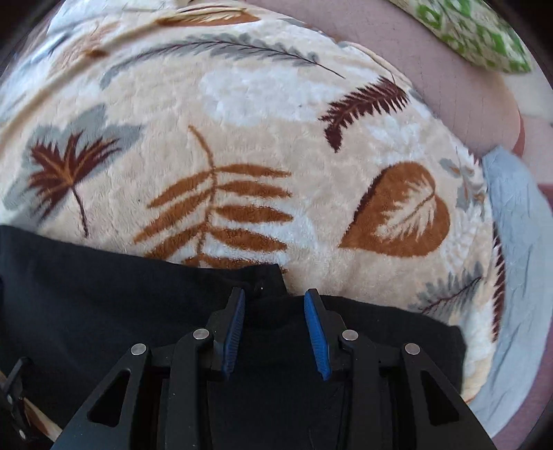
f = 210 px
### Please report how much more distance separates the camera from the spot at <190, 212> than from the spot at <413, 354>.
Options: 6.7 cm | 12.0 cm | 3.8 cm | 2.1 cm
6.7 cm

### Guess how far the spot at <249, 181> is from the lens.
Options: 14.0 cm | 6.5 cm
14.0 cm

### How far from the camera would you say the spot at <413, 303> is?
Options: 7.6 cm | 36.0 cm | 16.6 cm | 78.2 cm
16.6 cm

### Please tell me the depth of the spot at <159, 327> as seen from the camera.
Options: 20.5 cm | 10.3 cm
10.3 cm

### Let me check the distance from the spot at <174, 177> to the spot at <190, 212>. Measure in centimeters.
2.7 cm.

